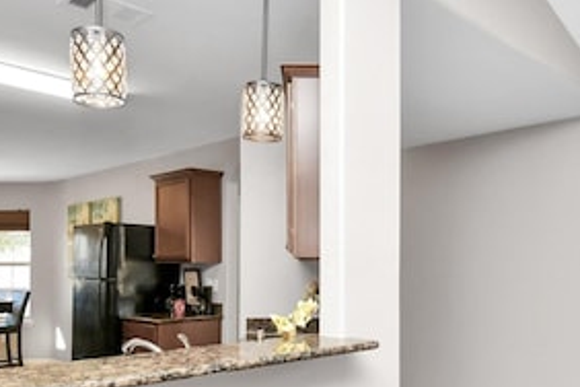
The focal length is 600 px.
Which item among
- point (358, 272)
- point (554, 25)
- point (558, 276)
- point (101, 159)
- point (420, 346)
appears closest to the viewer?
point (358, 272)

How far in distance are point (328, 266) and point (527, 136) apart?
128 inches

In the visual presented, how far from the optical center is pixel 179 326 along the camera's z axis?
5.20 meters

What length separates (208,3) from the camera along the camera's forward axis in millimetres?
2850

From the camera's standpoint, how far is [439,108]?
4.15m

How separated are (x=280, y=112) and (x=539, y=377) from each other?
3.42 meters

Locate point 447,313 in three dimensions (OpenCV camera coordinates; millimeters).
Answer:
(1380, 1062, 5043)

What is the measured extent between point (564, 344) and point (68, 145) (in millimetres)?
4681

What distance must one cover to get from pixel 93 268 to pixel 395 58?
4.42 m

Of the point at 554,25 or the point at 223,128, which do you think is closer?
the point at 554,25

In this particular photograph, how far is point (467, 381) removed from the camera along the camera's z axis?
15.7ft

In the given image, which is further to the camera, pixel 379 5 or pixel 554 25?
pixel 554 25

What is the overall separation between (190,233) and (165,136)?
87cm

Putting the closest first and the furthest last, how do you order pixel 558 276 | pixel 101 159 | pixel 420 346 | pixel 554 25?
pixel 554 25 < pixel 558 276 < pixel 420 346 < pixel 101 159

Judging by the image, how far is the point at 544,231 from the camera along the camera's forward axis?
4.51m

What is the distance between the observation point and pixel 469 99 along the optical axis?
3.94 metres

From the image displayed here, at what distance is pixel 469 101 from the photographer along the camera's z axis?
399 centimetres

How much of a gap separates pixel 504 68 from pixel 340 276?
1976 mm

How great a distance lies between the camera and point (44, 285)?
8.28 metres

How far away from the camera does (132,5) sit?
286 centimetres

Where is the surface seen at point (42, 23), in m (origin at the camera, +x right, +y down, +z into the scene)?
(-1.18, -0.79, 3.05)

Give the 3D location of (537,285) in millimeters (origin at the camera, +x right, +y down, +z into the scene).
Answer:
(1933, 722, 4491)

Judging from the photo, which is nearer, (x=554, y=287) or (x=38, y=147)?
(x=554, y=287)
